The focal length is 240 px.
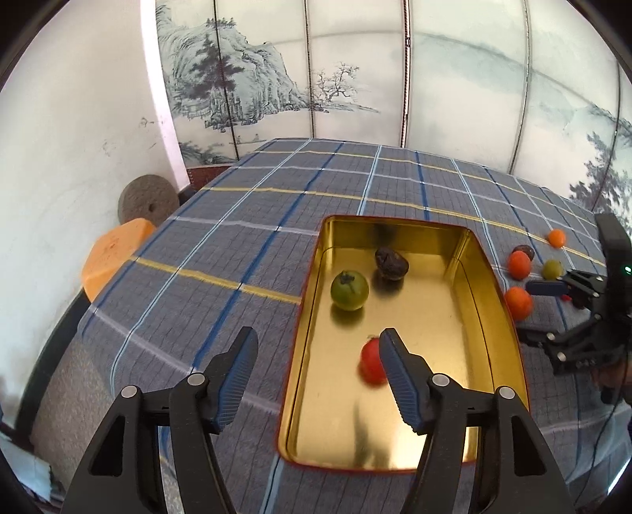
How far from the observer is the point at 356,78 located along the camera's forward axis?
2.532 feet

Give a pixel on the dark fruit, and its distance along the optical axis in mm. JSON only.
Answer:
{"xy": [391, 264], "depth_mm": 232}

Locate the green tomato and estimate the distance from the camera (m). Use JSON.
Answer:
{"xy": [350, 291], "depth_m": 0.206}

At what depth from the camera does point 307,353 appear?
19.9 centimetres

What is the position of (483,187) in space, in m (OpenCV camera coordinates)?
(0.367, -0.175, 0.422)

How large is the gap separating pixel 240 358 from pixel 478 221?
1.300ft

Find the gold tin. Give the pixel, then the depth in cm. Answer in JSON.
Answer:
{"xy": [502, 328], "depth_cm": 16.1}

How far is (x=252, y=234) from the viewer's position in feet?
1.07

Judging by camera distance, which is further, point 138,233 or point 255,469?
point 138,233

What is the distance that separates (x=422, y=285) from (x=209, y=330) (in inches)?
8.89

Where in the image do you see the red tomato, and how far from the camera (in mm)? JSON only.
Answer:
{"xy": [371, 366], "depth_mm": 165}

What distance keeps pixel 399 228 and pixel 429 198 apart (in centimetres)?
17.6

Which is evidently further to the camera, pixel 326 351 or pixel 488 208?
pixel 488 208

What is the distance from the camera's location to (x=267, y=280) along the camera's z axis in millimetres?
263

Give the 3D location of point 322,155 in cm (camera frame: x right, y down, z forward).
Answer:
(1.4, -27.0, 54.3)

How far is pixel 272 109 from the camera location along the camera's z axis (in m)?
1.06

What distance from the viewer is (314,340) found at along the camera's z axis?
0.21 meters

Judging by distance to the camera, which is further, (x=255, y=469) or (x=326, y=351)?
(x=326, y=351)

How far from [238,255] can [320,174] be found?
25.1cm

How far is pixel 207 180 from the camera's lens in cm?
151.0

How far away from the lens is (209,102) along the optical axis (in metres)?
1.07
